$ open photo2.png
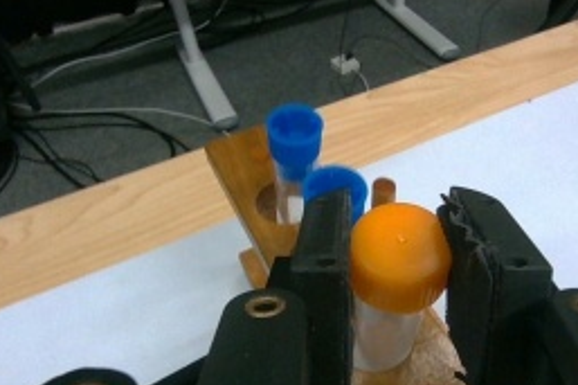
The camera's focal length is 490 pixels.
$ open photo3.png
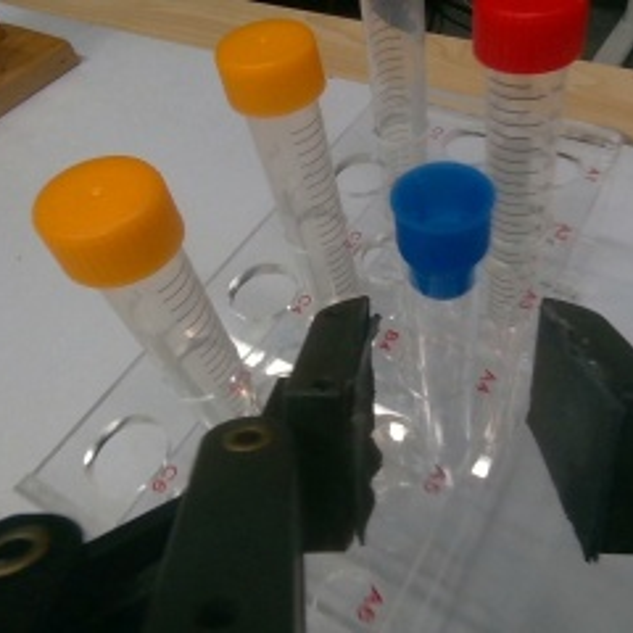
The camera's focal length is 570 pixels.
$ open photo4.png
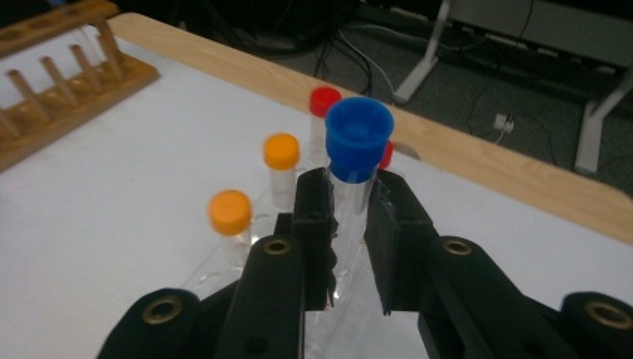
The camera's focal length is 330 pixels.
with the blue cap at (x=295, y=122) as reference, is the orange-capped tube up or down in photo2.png down
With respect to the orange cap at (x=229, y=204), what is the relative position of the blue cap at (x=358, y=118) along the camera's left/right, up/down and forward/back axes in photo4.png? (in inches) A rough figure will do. right by 2, up by 1, back by 3
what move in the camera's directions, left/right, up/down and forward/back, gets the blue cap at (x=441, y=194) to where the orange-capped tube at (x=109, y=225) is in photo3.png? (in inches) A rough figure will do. left by 2, down by 0, forward by 0
